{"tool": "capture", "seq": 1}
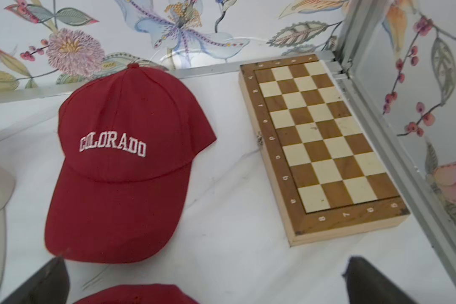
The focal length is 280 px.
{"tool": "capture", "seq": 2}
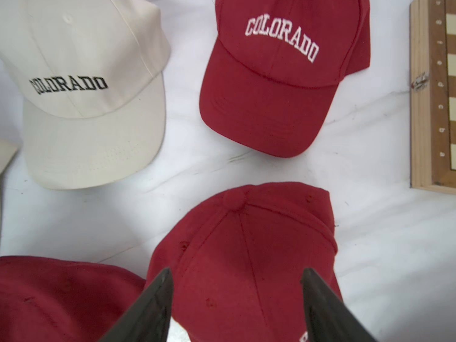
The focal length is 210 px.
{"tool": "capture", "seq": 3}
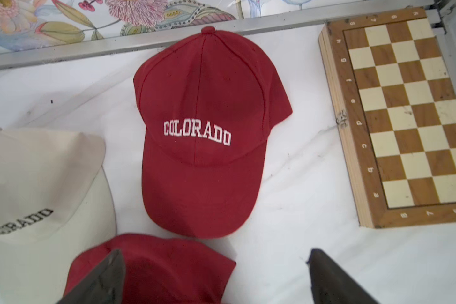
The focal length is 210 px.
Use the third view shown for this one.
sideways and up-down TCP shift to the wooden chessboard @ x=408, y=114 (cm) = right by 21.8 / up by 0.5
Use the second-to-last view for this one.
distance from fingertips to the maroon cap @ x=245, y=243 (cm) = 4.3
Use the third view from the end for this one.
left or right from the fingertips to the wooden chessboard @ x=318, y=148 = right
